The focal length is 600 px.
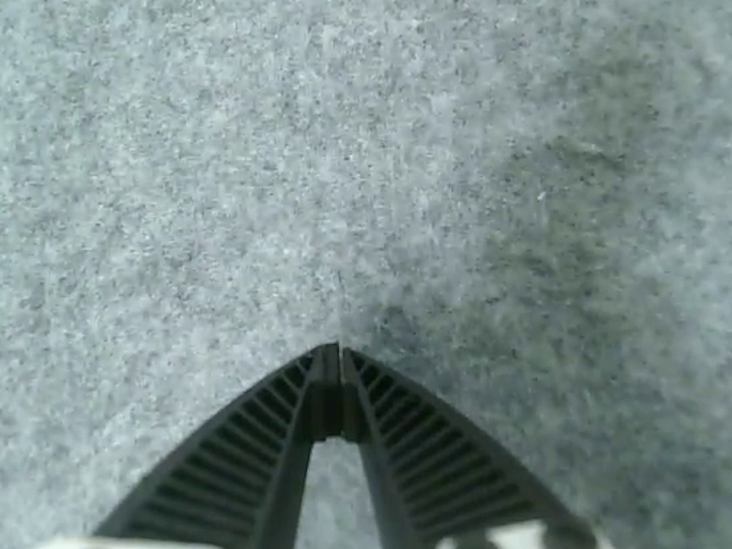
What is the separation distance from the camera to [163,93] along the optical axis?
6.99 inches

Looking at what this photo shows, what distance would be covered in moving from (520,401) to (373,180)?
69 mm

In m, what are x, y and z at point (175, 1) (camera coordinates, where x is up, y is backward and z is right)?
(0.084, -0.183, -0.058)

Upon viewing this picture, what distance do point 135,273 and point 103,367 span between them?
0.03 metres

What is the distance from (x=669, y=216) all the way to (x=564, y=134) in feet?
0.11

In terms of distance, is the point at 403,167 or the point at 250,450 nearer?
the point at 250,450

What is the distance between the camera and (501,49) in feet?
0.53

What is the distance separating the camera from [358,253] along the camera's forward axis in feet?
0.52

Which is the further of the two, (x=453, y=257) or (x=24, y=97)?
(x=24, y=97)

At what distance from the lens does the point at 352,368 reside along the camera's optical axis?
0.402 ft

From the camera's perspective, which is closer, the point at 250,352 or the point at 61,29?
the point at 250,352

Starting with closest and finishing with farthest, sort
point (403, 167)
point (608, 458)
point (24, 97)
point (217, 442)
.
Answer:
1. point (217, 442)
2. point (608, 458)
3. point (403, 167)
4. point (24, 97)

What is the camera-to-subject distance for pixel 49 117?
18.2cm

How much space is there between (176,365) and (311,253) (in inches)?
1.84

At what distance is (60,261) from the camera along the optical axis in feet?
0.57

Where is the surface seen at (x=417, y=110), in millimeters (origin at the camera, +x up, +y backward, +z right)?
(45, -164, 14)

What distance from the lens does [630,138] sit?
15.3 cm

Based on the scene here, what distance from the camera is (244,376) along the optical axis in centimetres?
15.7

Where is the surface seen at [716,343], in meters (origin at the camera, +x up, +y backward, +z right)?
(-0.016, -0.141, 0.083)

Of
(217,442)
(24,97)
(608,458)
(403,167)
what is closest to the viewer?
(217,442)

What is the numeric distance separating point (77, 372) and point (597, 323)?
0.14 metres

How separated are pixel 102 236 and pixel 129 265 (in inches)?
0.49

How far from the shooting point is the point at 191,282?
0.542 feet
